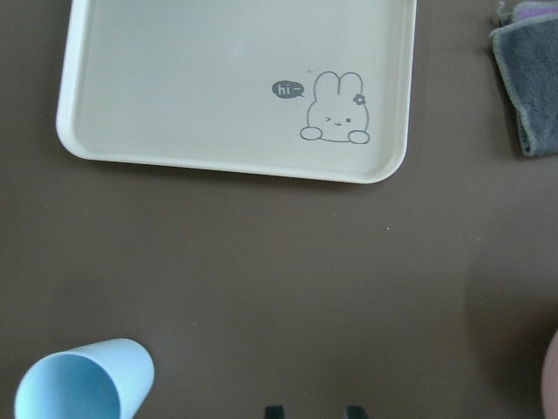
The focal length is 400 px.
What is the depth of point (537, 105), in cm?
33.2
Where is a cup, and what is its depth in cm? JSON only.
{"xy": [101, 380], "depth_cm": 34.4}
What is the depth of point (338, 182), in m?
0.35
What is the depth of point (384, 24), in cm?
35.5
